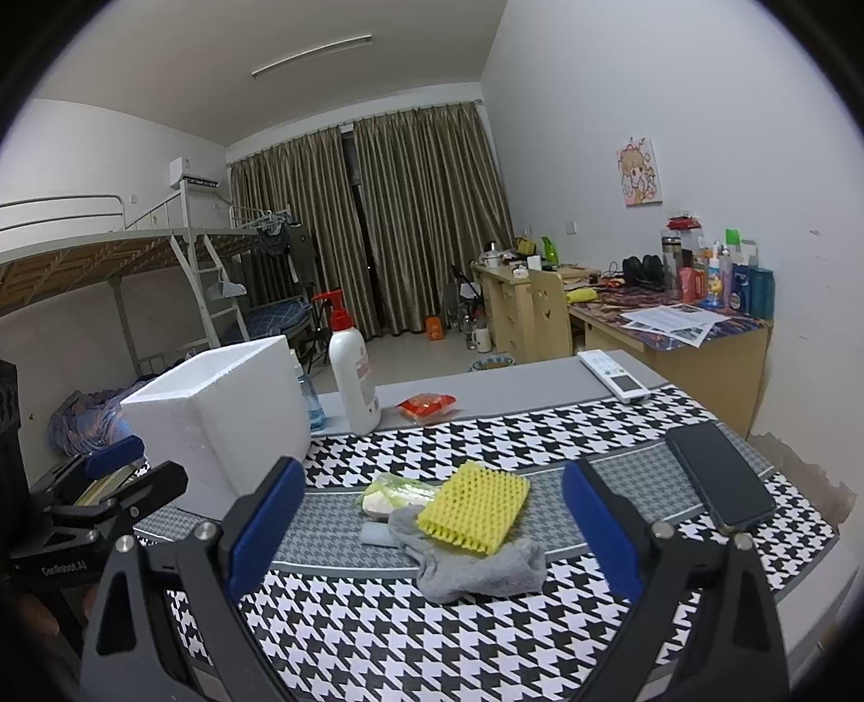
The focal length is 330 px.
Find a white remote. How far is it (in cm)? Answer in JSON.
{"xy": [613, 376], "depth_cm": 43.7}
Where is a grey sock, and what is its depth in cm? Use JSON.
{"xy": [481, 567], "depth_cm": 19.0}
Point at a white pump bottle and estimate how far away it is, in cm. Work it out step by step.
Pixel: (352, 373)
Endpoints: (330, 291), (369, 431)
Size in pixels = √((369 − 330)² + (431 − 291)²) = 145 px
Actual size ≈ 19.2 cm
Depth = focal length × actual size ÷ size in pixels = 330 × 19.2 ÷ 145 = 43.7 cm
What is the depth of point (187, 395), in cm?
22.7
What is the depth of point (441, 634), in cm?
16.8
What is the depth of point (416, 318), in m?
3.764
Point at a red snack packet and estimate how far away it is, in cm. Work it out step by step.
Pixel: (427, 405)
Endpoints: (403, 415), (450, 395)
Size in pixels = √((450 − 403)² + (415 − 395)²) = 51 px
Actual size ≈ 7.1 cm
Depth = focal length × actual size ÷ size in pixels = 330 × 7.1 ÷ 51 = 45.9 cm
